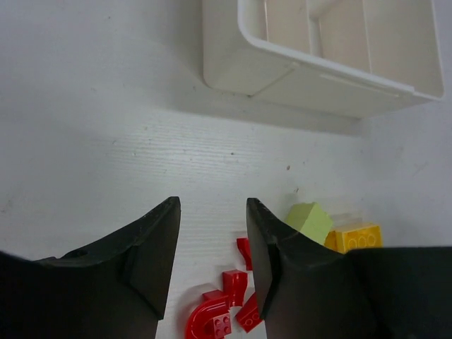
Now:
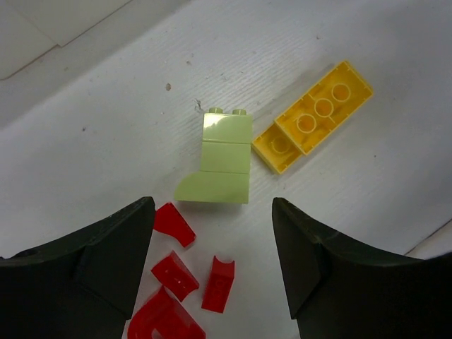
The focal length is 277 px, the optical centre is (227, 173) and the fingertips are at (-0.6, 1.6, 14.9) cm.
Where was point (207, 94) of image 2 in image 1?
[303, 188]
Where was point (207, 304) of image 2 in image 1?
[242, 321]
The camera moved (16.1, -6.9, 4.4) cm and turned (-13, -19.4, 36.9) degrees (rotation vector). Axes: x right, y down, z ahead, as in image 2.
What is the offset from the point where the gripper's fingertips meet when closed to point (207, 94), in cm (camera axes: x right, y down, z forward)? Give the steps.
Match in image 1: (303, 188)
Lens distortion: small
With the camera's turn undone = (303, 188) rotated by (13, 19.4, -36.9) degrees = (387, 33)
Disparity in x = 387 − 207 = 180 px
Pixels from centre = 387 − 227 = 160 px
Depth = (focal length × move right − pixels from centre × move ahead) / disparity = (277 × 16.1 − 160 × 4.4) / 180 = (4459.7 − 704) / 180 = 3755.7 / 180 = 20.9 cm
Right of the camera = (x − centre x) × depth / focal length = (207 − 227) × 20.9 / 277 = -1.5 cm
Down from the camera = (y − centre y) × depth / focal length = (94 − 173) × 20.9 / 277 = -6.0 cm
Offset = (right, down, depth) − fingertips = (-1.5, -6.0, 20.9) − (-0.6, 1.6, 14.9) = (-0.9, -7.6, 6.0) cm
Between the fingers? no
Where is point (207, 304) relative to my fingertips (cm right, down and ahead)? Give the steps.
Match in image 1: (242, 321)
Lens distortion: small
With the camera's turn undone = (242, 321) rotated by (13, 19.4, -36.9) degrees = (404, 195)
Disparity in x = 404 − 207 = 197 px
Pixels from centre = 404 − 227 = 177 px
Depth = (focal length × move right − pixels from centre × move ahead) / disparity = (277 × 16.1 − 177 × 4.4) / 197 = (4459.7 − 778.8) / 197 = 3680.9 / 197 = 18.7 cm
Right of the camera = (x − centre x) × depth / focal length = (207 − 227) × 18.7 / 277 = -1.4 cm
Down from the camera = (y − centre y) × depth / focal length = (304 − 173) × 18.7 / 277 = 8.8 cm
Offset = (right, down, depth) − fingertips = (-1.4, 8.8, 18.7) − (-0.6, 1.6, 14.9) = (-0.8, 7.2, 3.8) cm
Between the fingers? no
